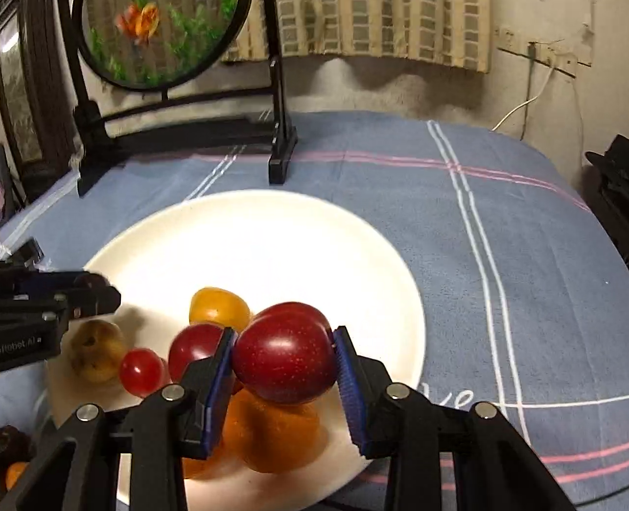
Estimate the true distance between pixel <176, 226> and pixel <420, 419>. Give it in cm. 24.8
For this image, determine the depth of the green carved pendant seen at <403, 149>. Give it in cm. green carved pendant not visible
Give a pixel on a brown fruit, and its distance along the optical axis in cm. <95, 351>, 14.1 centimetres
Which is further into the scene, the cherry tomato seen at <142, 370> or pixel <281, 247>? pixel <281, 247>
Find an orange and give the pixel. <276, 429>
The big red plum seen at <286, 353> to pixel <185, 218>, how far? Give it in cm. 20.7
Could you estimate how far pixel <91, 61> is from the camera? Give it in cm. 29.9
